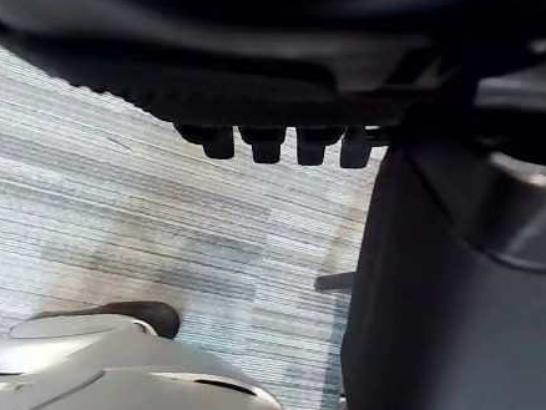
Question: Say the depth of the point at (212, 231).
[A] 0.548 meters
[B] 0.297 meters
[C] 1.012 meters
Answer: [A]

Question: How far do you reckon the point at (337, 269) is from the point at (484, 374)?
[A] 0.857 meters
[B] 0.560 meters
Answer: [B]

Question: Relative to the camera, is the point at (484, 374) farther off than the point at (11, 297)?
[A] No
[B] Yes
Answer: [A]

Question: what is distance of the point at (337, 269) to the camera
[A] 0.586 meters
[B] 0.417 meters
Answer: [A]

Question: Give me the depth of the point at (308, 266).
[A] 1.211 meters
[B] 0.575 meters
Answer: [B]

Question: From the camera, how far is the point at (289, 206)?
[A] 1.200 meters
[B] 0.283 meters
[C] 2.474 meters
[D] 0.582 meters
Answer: [D]

